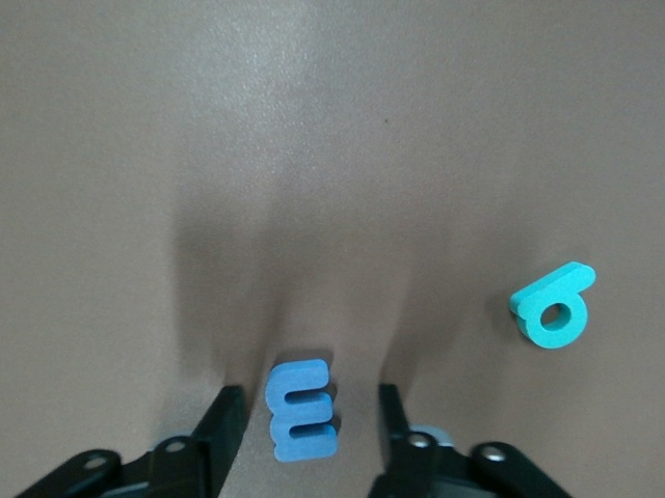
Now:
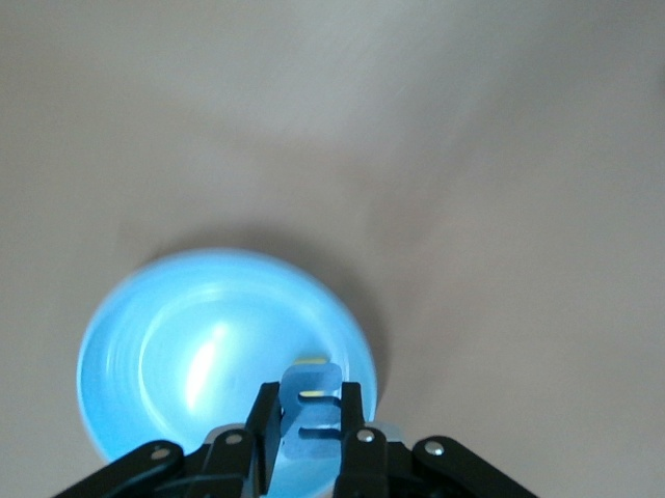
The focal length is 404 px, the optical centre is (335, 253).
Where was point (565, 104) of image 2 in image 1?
[353, 411]
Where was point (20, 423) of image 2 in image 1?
out of view
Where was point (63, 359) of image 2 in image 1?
out of view
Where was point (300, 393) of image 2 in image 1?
moved
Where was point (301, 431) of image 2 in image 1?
moved
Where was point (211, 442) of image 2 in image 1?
on the gripper
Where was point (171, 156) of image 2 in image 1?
out of view
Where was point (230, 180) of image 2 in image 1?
out of view
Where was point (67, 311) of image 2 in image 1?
out of view
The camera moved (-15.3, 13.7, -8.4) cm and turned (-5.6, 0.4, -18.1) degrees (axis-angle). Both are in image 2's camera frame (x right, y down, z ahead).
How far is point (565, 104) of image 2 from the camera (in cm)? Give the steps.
Match in image 1: (353, 411)
Lens distortion: small
Corrected for the turn = (353, 411) rotated by (5.6, -0.4, 18.1) degrees = (307, 365)
Shift in y = 365 − 104 = 261 px
Pixels from centre = 365 − 253 = 112 px
Depth = (focal length × move down − pixels from centre × move ahead) ÷ shift = (404 × 13.7 − 112 × (-8.4)) ÷ 261 = (5534.8 − (-940.8)) ÷ 261 = 6475.6 ÷ 261 = 24.8 cm
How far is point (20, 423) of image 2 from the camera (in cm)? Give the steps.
Match in image 1: out of view, so can't triangulate
Depth by eye ≈ 30.3 cm
